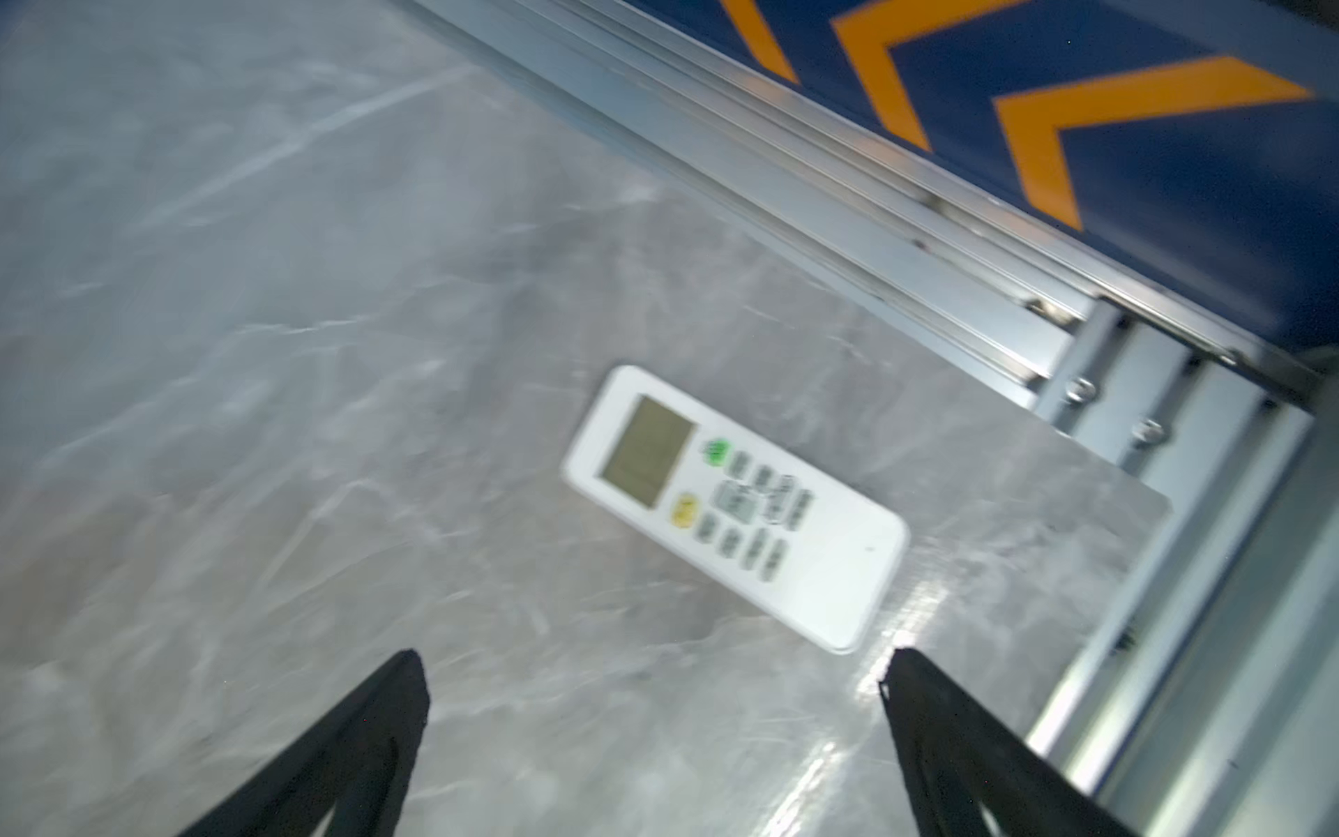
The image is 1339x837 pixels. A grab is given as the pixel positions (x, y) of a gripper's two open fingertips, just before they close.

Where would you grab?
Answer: [[683, 584], [770, 415]]

